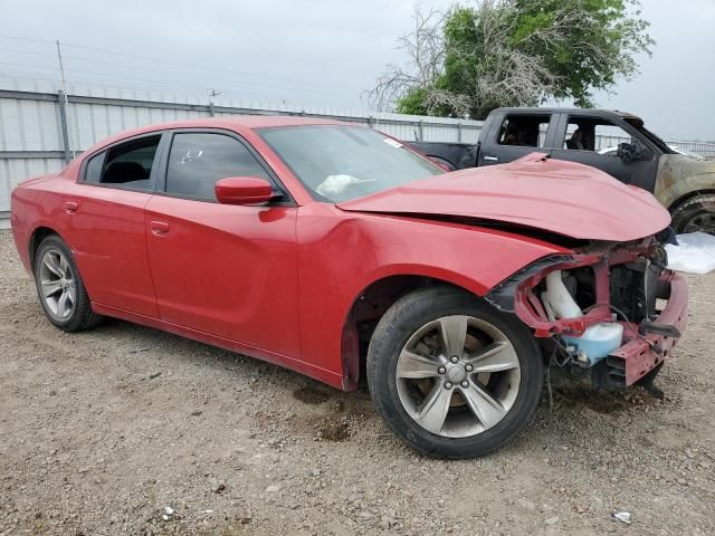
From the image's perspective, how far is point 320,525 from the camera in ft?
7.59

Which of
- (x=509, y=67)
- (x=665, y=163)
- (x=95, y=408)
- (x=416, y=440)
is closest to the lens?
(x=416, y=440)

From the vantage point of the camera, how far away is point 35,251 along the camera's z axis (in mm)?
4711

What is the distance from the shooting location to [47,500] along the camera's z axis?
2494 mm

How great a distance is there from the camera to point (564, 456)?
8.96 ft

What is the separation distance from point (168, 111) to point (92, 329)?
755 centimetres

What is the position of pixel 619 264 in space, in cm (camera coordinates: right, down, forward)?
(125, -2, 287)

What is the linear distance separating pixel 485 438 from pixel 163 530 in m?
1.38

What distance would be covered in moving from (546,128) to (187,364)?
604 centimetres

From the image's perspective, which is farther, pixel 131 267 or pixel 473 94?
pixel 473 94

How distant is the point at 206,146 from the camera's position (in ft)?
11.8

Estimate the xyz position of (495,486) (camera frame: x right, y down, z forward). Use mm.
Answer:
(579, 917, 2512)

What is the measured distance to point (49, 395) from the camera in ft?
11.5

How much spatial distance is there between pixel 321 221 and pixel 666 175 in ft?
19.4

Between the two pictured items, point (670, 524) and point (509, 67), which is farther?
point (509, 67)

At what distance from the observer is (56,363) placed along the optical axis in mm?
3996

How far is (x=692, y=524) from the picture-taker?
2.25 metres

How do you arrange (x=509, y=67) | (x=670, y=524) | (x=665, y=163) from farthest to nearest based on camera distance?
1. (x=509, y=67)
2. (x=665, y=163)
3. (x=670, y=524)

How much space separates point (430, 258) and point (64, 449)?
6.55 ft

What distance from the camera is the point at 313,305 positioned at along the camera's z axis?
9.62 feet

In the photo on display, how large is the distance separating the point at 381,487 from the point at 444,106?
76.2ft

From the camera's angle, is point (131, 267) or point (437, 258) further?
point (131, 267)

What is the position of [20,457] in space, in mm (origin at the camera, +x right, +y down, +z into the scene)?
(-1598, 898, 2838)
